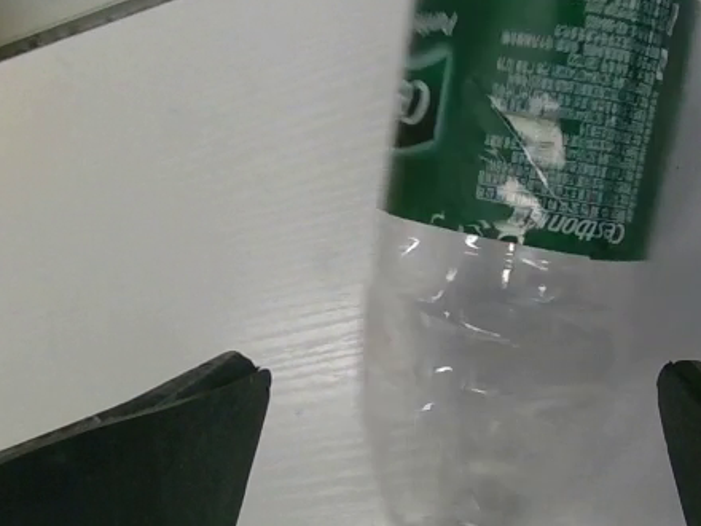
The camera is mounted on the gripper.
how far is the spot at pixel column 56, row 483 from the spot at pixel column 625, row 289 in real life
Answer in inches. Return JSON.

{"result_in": 6}

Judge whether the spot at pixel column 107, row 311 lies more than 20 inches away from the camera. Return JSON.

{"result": false}

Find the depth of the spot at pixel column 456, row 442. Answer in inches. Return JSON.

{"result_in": 8}

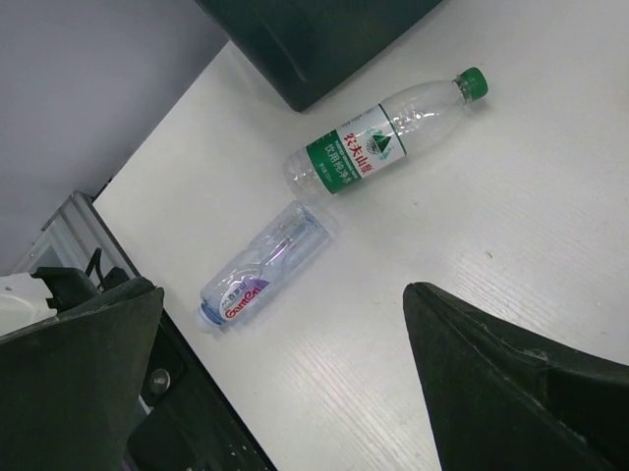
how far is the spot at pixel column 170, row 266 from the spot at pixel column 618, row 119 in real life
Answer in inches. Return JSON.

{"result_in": 21}

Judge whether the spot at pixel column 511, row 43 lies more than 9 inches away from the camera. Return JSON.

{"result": true}

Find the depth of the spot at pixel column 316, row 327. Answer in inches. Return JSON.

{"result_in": 18}

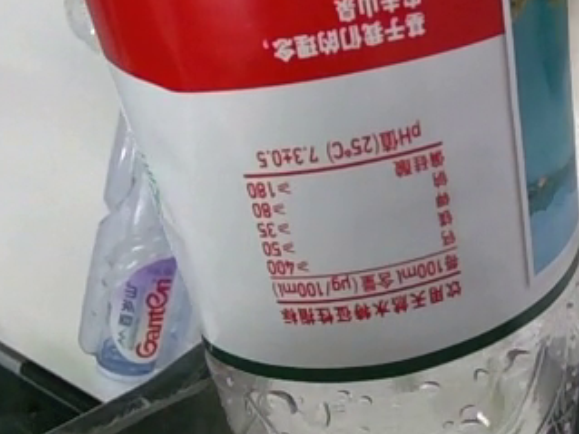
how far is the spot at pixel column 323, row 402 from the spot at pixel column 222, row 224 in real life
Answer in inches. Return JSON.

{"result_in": 1}

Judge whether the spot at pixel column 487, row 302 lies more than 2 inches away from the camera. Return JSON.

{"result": true}

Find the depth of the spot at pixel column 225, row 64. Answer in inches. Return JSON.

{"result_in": 3}

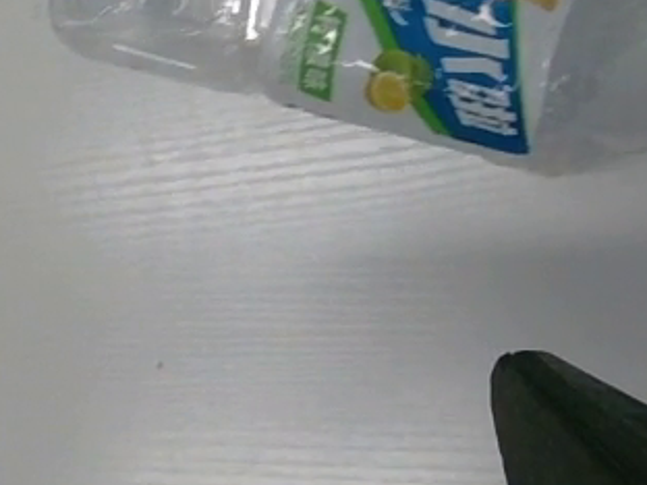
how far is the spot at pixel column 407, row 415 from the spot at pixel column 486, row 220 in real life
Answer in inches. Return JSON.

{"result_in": 3}

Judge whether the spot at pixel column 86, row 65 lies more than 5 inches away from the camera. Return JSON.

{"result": true}

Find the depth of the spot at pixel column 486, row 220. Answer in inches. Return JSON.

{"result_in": 11}

